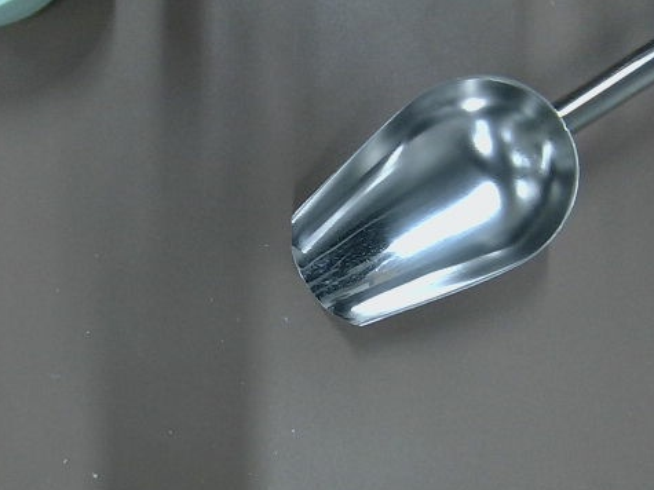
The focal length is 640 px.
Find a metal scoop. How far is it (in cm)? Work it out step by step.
Location: (457, 190)
Edges: (480, 77), (546, 245)
Size in pixels = √((546 - 480)² + (245 - 77)²) = 180 px
Physical size ≈ 8.7 cm
Depth = focal length · physical size / size in pixels = 640 · 8.7 / 180 = 30.9 cm
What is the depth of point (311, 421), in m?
0.35
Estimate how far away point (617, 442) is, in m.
0.34
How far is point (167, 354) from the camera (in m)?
0.36
